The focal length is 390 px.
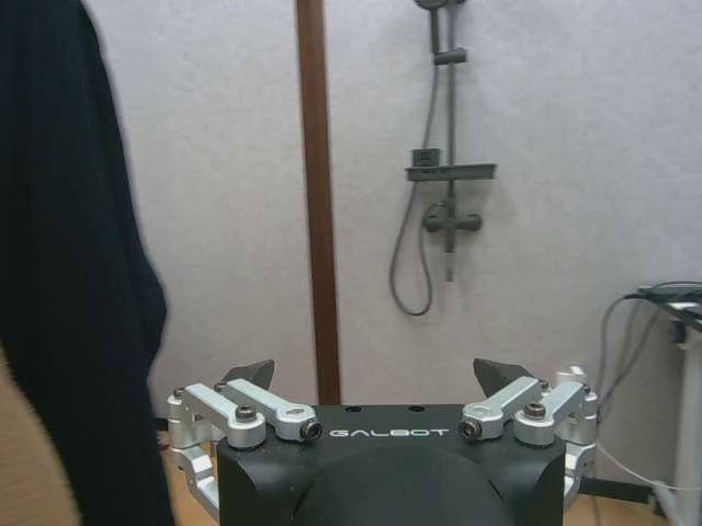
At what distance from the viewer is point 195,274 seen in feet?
4.855

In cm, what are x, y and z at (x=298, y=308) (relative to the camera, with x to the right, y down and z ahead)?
(-15.1, 16.3, 138.6)

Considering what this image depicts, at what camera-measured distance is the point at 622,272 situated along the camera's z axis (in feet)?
3.626

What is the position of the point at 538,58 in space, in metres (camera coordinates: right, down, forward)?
(0.566, -0.589, 1.095)

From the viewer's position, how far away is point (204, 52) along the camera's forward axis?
1.359 m

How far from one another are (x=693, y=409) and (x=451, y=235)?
742 millimetres

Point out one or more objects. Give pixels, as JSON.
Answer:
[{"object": "garment", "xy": [67, 275]}, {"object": "post", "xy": [318, 197]}]

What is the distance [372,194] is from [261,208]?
1.323ft

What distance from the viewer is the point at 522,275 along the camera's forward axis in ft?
3.864

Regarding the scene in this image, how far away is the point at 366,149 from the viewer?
1.253 meters

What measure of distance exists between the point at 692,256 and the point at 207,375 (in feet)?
5.387

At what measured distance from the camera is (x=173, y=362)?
1560 millimetres

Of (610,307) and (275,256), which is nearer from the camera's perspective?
(610,307)

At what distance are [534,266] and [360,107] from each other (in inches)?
29.16

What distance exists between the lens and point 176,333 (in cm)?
153.2

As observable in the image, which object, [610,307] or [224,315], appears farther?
[224,315]

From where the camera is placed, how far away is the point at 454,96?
3.738 ft

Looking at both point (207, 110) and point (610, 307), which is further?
point (207, 110)
